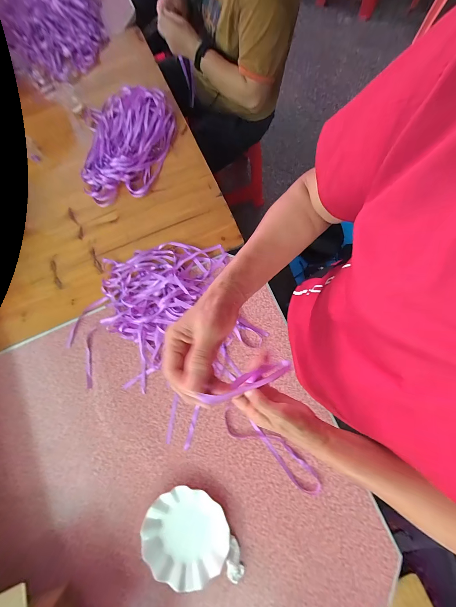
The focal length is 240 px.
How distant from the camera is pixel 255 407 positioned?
1.120ft

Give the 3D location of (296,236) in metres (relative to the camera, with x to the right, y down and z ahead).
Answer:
(0.097, -0.095, 0.343)

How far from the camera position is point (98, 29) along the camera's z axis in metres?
0.816

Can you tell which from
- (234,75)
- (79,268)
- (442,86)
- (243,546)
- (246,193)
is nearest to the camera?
(442,86)

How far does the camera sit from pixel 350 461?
1.039ft

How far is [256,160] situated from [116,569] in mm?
1518

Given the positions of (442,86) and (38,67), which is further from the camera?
(38,67)

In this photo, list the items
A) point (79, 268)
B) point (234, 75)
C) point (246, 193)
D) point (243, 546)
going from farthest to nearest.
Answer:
point (246, 193), point (234, 75), point (79, 268), point (243, 546)

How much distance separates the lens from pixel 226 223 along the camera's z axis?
2.174ft

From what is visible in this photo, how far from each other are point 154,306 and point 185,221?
251 mm

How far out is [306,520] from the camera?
20.98 inches

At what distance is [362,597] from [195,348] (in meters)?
0.697

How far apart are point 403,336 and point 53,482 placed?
0.758 meters

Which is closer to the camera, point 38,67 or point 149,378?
point 149,378

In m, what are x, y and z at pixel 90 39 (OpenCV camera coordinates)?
(-0.454, -0.873, 0.796)

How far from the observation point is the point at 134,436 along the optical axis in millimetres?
572

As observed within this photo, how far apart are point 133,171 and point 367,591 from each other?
3.755 feet

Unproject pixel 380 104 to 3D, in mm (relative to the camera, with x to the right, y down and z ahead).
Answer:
(126, -165, 199)

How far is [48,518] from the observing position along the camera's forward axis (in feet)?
1.765

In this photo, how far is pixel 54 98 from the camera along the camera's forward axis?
79.1 centimetres

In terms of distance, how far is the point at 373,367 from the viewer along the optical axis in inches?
8.97

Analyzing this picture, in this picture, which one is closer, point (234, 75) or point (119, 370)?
point (119, 370)

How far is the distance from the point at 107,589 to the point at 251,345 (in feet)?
1.993
